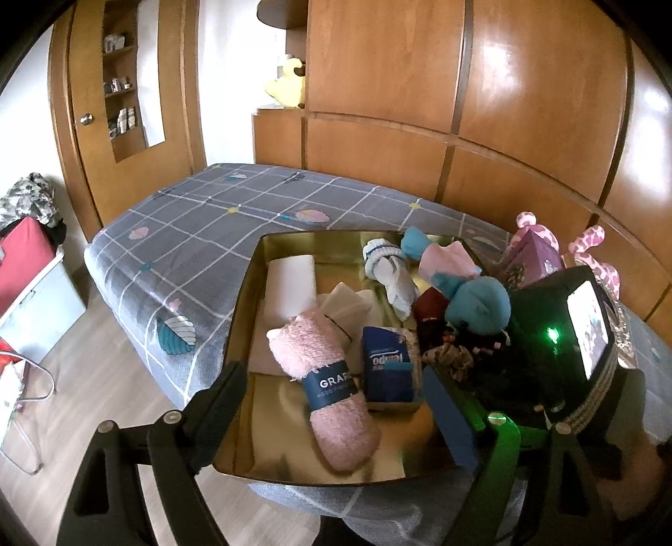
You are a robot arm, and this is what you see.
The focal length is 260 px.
1. In this picture, how far from the camera is the teal plush at pixel (477, 305)?
The camera is 8.1 inches from the teal plush at pixel (477, 305).
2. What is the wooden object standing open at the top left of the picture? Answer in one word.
Door
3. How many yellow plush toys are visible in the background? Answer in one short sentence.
There is one yellow plush toy.
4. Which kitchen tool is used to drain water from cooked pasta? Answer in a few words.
A colander
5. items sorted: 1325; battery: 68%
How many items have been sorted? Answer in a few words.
1325 items
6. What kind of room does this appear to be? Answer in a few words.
A bedroom
7. Quick one: the blue tissue pack at pixel (389, 363) or the spot at pixel (263, 308), which is farther out from the camera?
The spot at pixel (263, 308) is further away.
